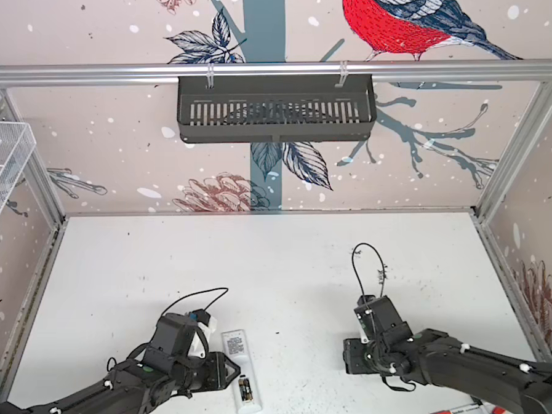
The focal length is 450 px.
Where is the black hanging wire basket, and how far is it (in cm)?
(282, 107), 109.3 cm
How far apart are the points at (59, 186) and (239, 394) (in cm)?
76.9
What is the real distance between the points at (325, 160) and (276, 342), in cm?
50.4
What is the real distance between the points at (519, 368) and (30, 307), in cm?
105.2
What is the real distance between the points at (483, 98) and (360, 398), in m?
0.739
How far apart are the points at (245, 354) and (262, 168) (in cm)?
50.7
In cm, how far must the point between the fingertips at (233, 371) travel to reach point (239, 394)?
4.9
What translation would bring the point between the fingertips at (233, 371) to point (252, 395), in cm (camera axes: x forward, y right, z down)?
0.4, 3.7, 5.0
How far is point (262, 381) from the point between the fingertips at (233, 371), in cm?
7.9
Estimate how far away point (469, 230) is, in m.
1.204
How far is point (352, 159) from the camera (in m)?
1.172
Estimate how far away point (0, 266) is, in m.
1.046
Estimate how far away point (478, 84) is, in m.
1.006
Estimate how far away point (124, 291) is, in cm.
108.7
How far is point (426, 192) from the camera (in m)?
1.230
